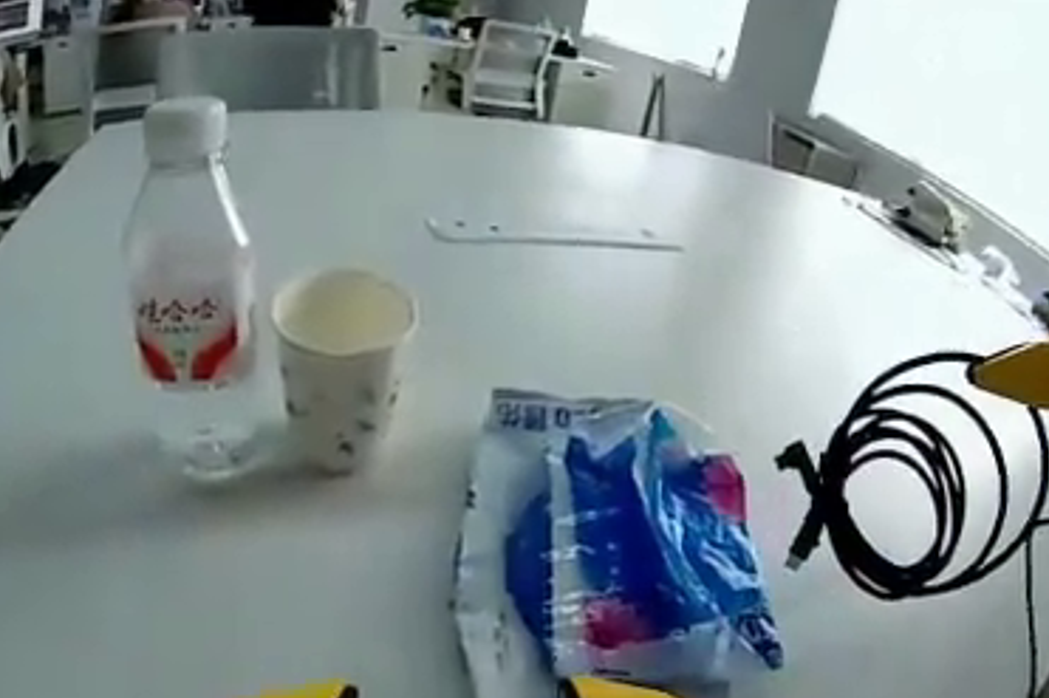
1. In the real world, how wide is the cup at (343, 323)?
~5.0 cm
